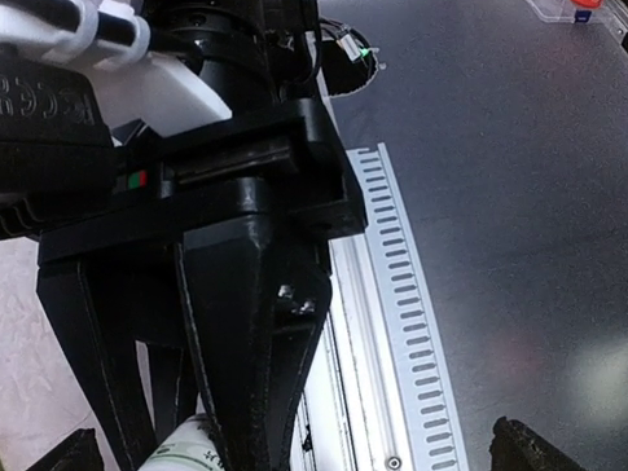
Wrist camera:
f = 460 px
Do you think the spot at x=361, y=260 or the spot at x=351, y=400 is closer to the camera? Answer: The spot at x=351, y=400
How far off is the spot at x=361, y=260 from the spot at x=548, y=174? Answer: 20.8 cm
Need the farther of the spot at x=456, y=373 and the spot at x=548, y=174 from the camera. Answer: The spot at x=548, y=174
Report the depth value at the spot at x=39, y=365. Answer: 35.3 cm
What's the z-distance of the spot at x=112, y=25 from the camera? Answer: 6.6 cm
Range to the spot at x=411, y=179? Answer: 41.2 cm
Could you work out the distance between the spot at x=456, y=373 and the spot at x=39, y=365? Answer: 35.9 cm
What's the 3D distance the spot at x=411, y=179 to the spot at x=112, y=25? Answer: 36.7 cm
